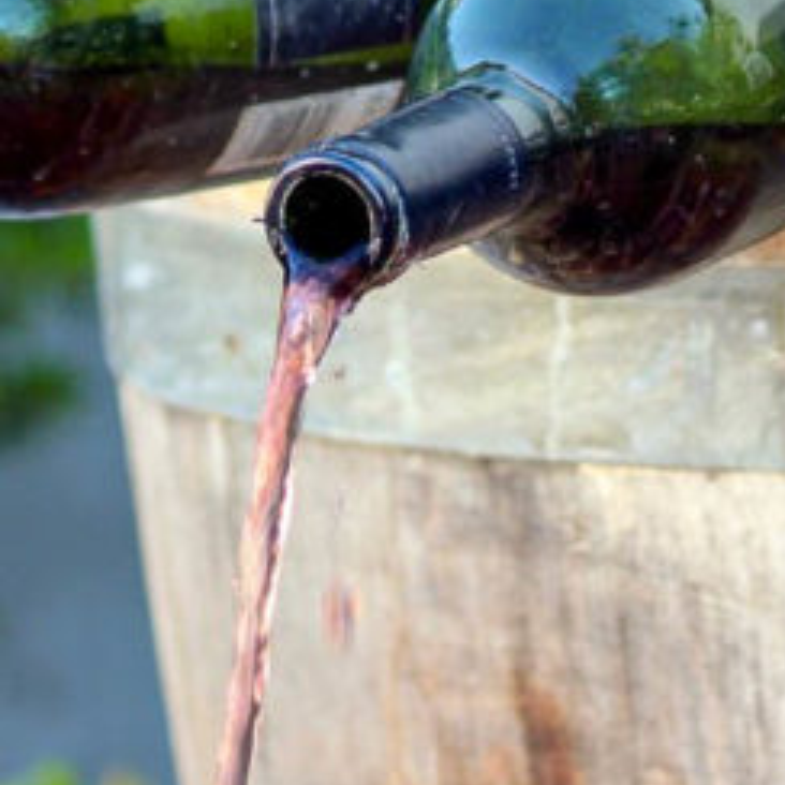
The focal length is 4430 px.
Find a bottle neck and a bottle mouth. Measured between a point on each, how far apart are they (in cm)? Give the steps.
Bottle neck: at (413, 181), depth ≈ 87.9 cm
Bottle mouth: at (332, 213), depth ≈ 89.7 cm
Difference across the image ≈ 1.8 cm
Depth difference = 89.7 - 87.9 = 1.8 cm
Straight-line distance = sqrt(difference across the image^2 + depth difference^2) = sqrt(1.8^2 + 1.8^2) = 2.5 cm
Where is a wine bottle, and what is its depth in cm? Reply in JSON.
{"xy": [706, 56], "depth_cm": 95.6}
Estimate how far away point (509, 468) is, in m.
1.160
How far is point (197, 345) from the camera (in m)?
1.235
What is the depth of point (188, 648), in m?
1.313
